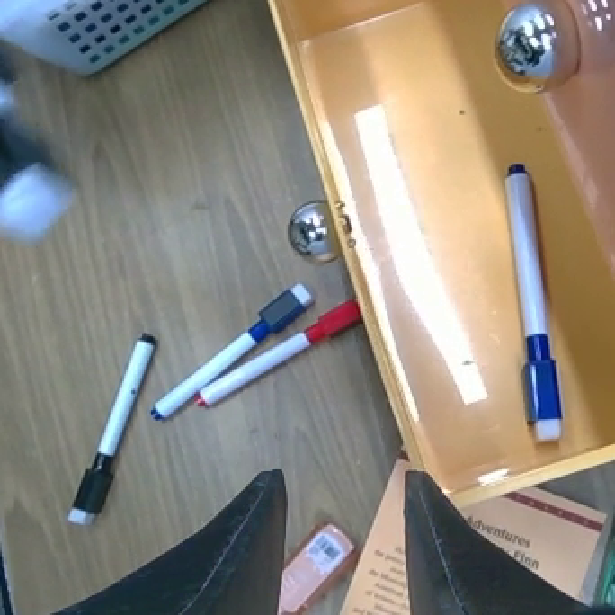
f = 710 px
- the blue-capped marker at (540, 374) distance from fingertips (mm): 139
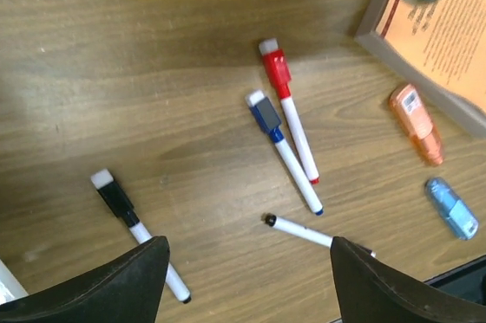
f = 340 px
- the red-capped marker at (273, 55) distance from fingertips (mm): 151
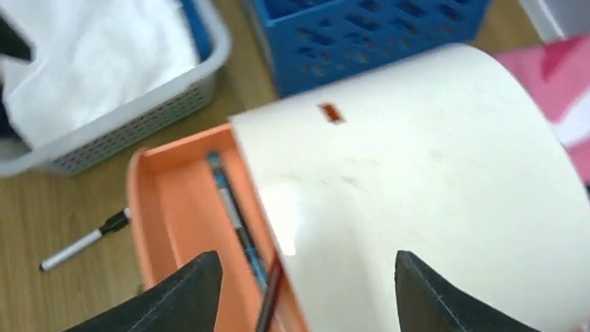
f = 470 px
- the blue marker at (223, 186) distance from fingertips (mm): 179
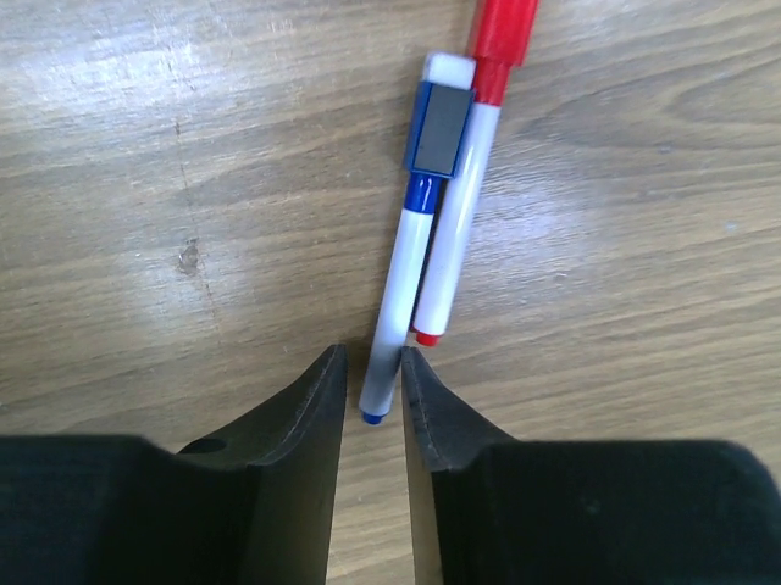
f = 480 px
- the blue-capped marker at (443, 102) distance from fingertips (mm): 76
